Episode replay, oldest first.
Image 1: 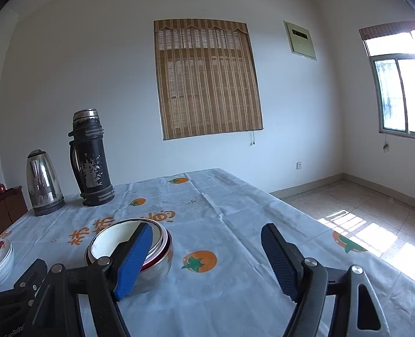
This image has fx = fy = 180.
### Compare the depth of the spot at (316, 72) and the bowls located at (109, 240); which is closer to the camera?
bowls located at (109, 240)

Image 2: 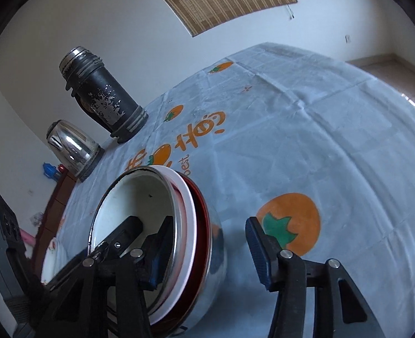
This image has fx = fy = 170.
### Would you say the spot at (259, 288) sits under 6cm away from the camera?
No.

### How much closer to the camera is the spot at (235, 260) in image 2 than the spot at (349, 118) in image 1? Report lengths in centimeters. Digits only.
216.1

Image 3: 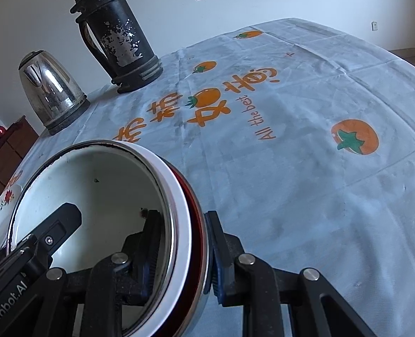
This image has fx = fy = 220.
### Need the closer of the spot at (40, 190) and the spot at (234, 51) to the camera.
spot at (40, 190)

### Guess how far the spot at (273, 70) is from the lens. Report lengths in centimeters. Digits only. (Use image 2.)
27.9

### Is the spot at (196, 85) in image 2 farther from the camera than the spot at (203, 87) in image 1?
No.

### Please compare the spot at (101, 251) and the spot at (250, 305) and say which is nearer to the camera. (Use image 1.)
spot at (250, 305)

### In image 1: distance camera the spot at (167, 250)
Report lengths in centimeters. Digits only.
19.8

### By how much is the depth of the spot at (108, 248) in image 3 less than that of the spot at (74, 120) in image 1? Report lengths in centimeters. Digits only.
33.3

